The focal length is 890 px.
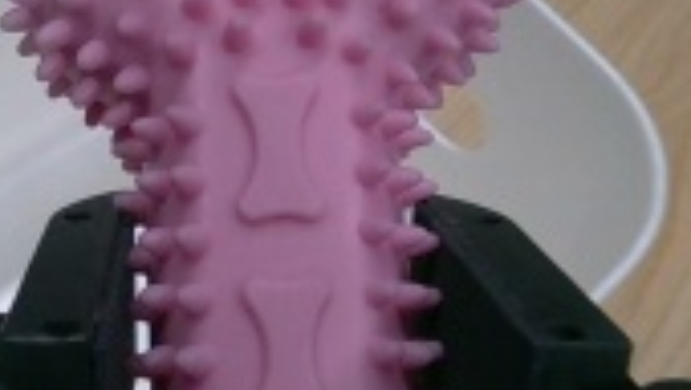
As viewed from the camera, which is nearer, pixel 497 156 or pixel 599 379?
pixel 599 379

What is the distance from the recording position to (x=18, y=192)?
12.10 inches

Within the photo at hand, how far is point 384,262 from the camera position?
0.09 metres

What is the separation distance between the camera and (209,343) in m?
0.08

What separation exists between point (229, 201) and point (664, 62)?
35.3 centimetres

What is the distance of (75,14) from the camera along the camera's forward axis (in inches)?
3.47

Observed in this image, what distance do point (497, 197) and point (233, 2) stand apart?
0.17 m

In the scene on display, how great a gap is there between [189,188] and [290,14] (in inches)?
0.80

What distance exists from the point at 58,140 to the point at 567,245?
18.7cm

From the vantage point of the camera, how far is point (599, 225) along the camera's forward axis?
20.9cm

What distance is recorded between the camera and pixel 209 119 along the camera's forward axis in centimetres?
8.3

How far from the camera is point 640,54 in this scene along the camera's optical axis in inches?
15.73

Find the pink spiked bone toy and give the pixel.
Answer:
(282, 278)

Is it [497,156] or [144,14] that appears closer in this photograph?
[144,14]

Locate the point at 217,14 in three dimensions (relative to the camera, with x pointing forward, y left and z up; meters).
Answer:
(0.086, 0.013, 0.018)

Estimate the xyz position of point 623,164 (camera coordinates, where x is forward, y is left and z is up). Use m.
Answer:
(0.203, -0.058, 0.006)

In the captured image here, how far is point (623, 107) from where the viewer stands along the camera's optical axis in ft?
0.65
